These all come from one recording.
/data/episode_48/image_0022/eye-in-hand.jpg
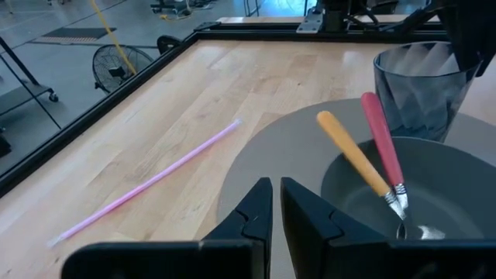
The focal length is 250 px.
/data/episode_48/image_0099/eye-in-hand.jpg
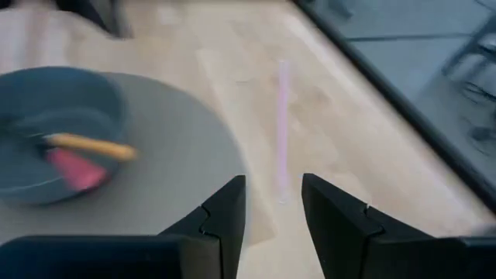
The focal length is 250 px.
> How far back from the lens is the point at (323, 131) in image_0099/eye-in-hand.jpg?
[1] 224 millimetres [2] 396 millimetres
2
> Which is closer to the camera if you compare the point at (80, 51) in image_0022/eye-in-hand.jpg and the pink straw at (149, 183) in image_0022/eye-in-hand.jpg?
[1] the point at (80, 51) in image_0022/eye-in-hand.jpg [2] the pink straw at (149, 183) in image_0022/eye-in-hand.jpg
2
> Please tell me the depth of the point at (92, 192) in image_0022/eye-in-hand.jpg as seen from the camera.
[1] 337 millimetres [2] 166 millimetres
1
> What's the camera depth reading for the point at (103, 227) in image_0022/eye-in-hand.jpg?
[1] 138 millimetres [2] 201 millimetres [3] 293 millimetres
3
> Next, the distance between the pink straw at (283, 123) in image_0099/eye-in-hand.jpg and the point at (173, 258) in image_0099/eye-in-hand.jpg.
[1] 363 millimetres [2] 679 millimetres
1
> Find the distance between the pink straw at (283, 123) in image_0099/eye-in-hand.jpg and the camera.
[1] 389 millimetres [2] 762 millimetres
1
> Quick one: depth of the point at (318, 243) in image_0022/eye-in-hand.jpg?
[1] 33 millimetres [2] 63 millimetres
2
